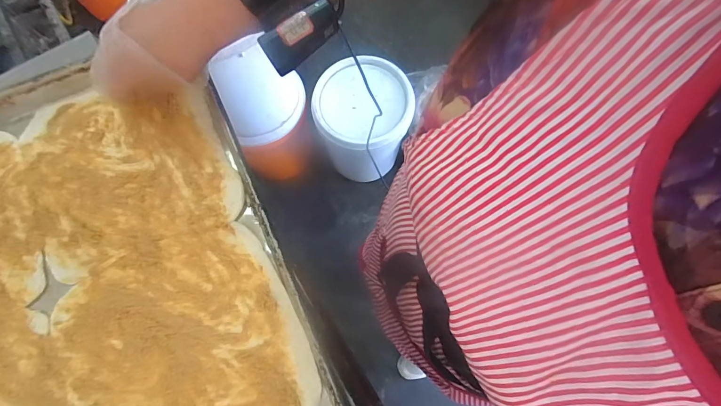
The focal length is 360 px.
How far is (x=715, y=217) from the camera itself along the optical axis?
0.456ft

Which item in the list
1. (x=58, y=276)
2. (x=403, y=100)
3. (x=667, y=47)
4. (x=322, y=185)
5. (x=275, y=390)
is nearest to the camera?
(x=667, y=47)

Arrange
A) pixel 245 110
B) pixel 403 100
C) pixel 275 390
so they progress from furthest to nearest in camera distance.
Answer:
pixel 403 100
pixel 245 110
pixel 275 390

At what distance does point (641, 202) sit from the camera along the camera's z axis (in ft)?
0.51

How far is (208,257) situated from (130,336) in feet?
0.29

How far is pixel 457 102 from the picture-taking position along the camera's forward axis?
0.24 m

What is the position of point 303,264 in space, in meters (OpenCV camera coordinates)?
(-0.182, 0.197, 1.164)

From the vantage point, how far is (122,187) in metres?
0.35

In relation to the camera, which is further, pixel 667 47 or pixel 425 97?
pixel 425 97

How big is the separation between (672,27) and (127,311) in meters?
0.40

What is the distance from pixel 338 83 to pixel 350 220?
19.73 inches

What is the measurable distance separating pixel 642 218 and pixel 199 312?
32.3 centimetres

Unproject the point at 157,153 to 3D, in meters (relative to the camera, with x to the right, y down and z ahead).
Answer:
(-0.204, -0.050, 0.364)

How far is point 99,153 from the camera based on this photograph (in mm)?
361

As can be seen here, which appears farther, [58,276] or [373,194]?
[373,194]

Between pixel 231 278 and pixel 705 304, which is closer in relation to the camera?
pixel 705 304

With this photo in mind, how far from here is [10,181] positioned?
35.1 cm

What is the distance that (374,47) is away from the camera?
1.32 metres

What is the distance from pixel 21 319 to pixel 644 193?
459mm

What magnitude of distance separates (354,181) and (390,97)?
42.7cm

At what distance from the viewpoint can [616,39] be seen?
0.502ft

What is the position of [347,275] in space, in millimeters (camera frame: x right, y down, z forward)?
(-42, 234, 1175)

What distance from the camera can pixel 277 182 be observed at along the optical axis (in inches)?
54.61
